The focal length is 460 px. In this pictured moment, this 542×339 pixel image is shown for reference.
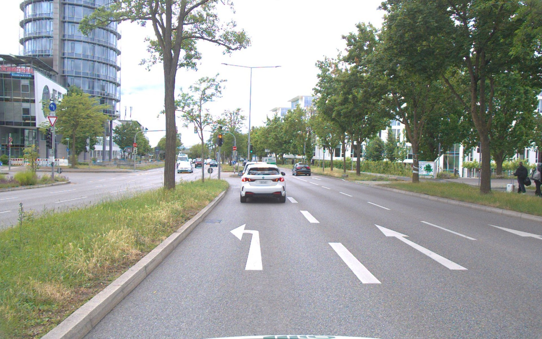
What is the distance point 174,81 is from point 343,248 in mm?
11043

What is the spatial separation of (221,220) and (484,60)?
13.6 meters

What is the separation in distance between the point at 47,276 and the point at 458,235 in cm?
793

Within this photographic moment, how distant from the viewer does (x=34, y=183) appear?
28327 mm

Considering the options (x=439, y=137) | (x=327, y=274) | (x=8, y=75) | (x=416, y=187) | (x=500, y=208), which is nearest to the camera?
(x=327, y=274)

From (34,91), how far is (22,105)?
655 centimetres

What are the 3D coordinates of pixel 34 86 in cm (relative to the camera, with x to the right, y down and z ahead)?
(-4193, -1326, 7922)

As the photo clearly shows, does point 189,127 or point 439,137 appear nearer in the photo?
point 189,127

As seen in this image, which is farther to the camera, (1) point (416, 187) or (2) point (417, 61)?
(1) point (416, 187)

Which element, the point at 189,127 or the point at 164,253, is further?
the point at 189,127

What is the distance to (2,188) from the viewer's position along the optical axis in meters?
24.9

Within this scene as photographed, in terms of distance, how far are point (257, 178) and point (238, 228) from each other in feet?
22.3

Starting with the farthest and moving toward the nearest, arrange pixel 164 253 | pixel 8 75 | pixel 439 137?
1. pixel 8 75
2. pixel 439 137
3. pixel 164 253

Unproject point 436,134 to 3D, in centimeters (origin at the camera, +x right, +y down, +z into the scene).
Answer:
(1468, -284, 4145)

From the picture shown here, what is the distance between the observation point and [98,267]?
19.6 ft

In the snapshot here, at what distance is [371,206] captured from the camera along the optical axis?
16440mm

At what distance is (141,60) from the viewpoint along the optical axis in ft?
58.6

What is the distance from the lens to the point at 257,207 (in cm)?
1590

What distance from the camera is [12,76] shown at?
72199 millimetres

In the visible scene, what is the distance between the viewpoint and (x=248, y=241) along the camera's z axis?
8945mm

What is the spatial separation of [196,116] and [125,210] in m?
17.9

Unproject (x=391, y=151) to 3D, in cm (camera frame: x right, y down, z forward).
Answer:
(1823, -233, 7148)

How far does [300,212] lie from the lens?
1452 cm
